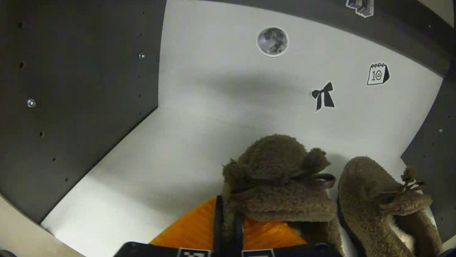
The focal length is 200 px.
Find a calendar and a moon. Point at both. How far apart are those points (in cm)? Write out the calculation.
Calendar: at (378, 73), depth ≈ 23.2 cm
Moon: at (272, 41), depth ≈ 23.1 cm
Difference across the image ≈ 16.7 cm
Depth difference = 23.2 − 23.1 = 0.1 cm
Total distance = √(difference across the image² + depth difference²) = √(16.7² + 0.1²) = 16.7 cm
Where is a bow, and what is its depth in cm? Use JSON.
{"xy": [323, 94], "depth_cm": 26.8}
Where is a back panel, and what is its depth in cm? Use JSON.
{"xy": [223, 72], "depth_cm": 26.6}
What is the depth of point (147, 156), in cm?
20.4
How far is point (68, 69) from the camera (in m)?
0.115
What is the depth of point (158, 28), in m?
0.228
